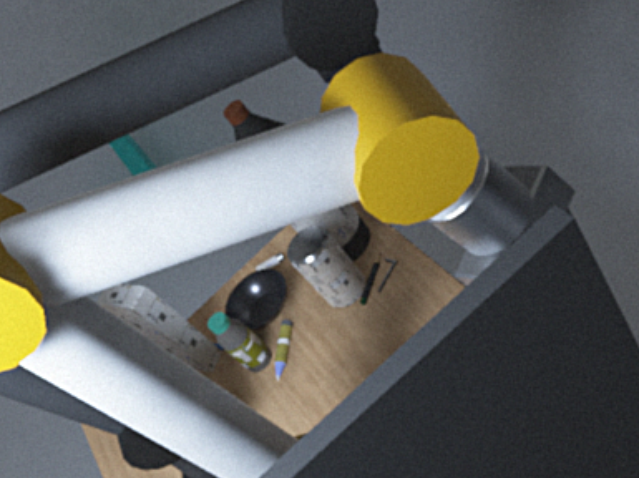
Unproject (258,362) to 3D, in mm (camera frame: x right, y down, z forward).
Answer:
(-90, 182, 1222)

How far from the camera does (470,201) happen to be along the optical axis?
697 mm

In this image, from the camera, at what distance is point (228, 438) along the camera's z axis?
2.531 feet

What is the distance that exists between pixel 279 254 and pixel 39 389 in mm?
530

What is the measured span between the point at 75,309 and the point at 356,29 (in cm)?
37.1

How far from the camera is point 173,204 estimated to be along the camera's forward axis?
61.6 centimetres

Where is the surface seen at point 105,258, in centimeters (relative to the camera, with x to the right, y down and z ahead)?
(-15.8, 1.4, 60.9)

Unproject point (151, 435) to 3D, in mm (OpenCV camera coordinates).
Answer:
(-152, 178, 739)

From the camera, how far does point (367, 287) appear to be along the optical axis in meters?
1.213

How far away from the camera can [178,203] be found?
24.30 inches

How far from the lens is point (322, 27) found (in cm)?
78.6

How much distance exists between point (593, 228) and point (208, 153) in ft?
5.585

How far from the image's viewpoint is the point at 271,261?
53.16 inches

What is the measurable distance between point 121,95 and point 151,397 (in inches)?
10.86

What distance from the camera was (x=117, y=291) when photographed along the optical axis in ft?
3.948

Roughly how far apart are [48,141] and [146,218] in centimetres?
20.0

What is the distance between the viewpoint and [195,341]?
1254 millimetres
